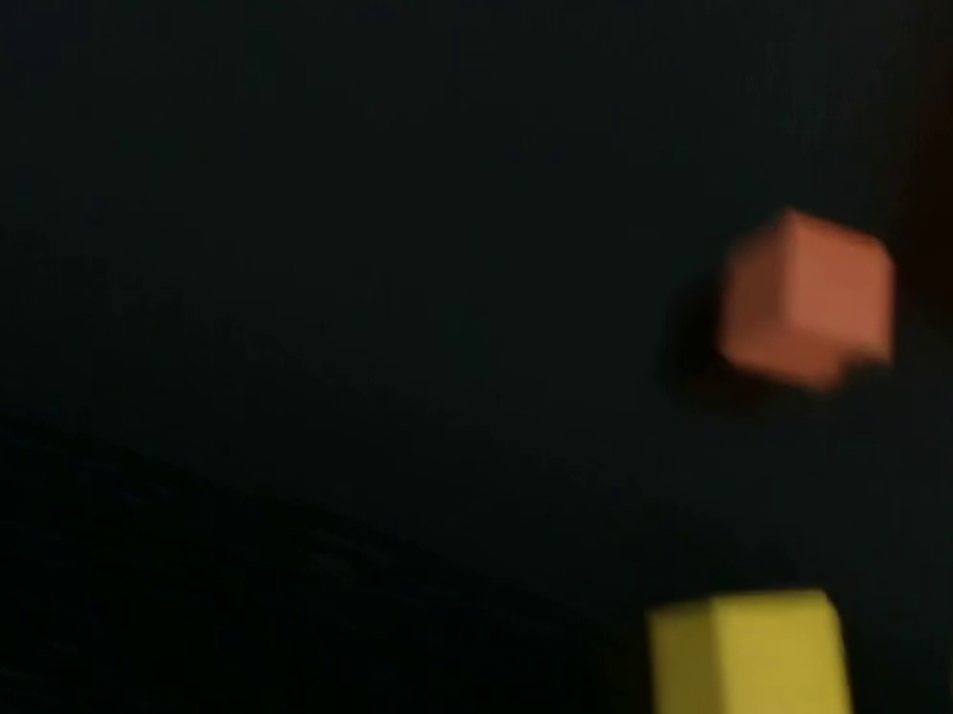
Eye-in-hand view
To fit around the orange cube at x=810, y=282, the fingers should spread 5.5 cm.
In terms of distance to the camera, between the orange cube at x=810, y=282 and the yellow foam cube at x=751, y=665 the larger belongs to the orange cube.
